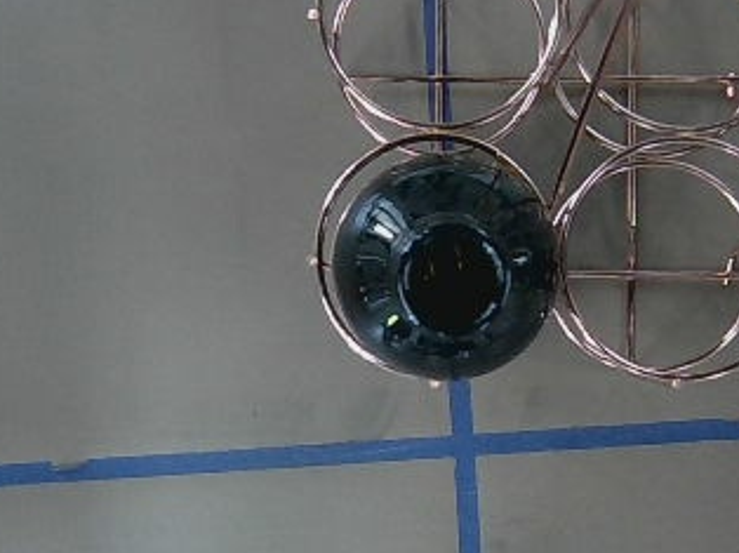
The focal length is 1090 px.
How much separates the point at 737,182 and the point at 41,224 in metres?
0.318

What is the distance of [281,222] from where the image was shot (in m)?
0.506

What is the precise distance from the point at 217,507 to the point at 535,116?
9.06 inches

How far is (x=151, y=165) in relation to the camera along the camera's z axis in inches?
20.15

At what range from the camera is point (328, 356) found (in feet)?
1.644

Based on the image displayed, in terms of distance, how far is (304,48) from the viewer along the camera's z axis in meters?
0.511

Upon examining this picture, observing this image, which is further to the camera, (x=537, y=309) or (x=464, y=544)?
(x=464, y=544)

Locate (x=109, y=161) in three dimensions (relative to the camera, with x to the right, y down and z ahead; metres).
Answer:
(-0.119, -0.052, 0.513)

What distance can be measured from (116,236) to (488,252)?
0.302 m

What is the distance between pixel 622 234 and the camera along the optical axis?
0.495 metres

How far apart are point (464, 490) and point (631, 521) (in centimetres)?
7.7

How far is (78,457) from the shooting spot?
1.661ft

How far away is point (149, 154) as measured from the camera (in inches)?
20.16

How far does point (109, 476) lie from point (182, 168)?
146 millimetres

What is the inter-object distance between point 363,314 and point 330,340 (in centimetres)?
16.3

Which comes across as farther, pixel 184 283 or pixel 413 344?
pixel 184 283

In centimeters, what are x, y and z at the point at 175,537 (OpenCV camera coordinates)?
(-8.9, 12.0, 50.1)

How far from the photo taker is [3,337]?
1.680ft

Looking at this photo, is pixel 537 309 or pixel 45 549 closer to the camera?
pixel 537 309

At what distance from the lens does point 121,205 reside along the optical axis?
20.15 inches

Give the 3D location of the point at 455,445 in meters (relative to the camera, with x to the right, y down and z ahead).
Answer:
(0.039, 0.077, 0.495)
